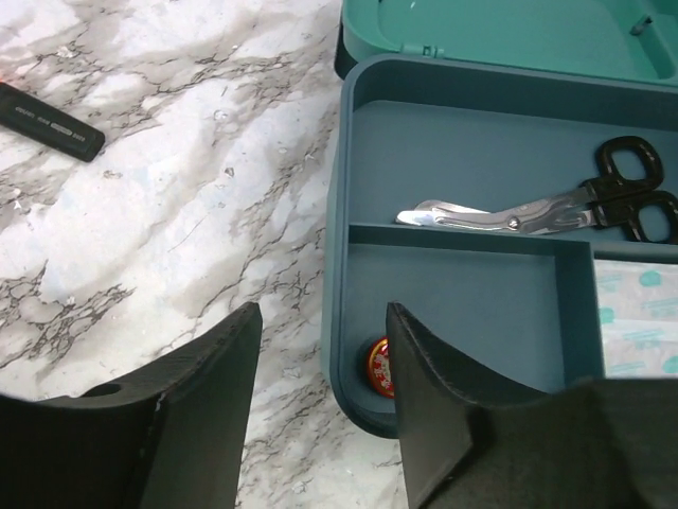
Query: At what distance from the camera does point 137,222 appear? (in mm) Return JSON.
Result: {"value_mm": 278}
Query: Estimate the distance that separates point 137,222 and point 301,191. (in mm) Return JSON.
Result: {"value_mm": 113}
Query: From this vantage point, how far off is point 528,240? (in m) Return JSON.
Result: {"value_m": 0.186}
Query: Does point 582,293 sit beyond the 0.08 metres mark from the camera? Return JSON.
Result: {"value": true}
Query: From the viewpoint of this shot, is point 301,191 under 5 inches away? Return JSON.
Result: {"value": false}
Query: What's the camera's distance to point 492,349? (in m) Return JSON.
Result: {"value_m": 0.188}
